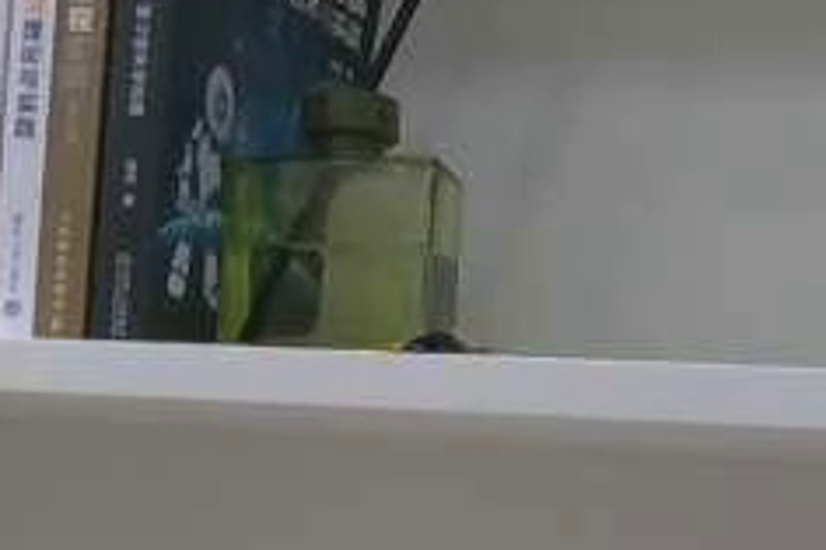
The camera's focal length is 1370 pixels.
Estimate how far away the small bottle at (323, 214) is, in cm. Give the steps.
Physical span ≈ 9.3 cm
Edges: (224, 211), (455, 220)
Span in pixels = sqrt((455 - 224)^2 + (220 - 211)^2) = 231 px
Depth = focal length * physical span / span in pixels = 1370 * 9.3 / 231 = 55.2 cm
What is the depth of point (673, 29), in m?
0.64
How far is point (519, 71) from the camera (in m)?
0.66
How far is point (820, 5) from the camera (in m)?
0.63
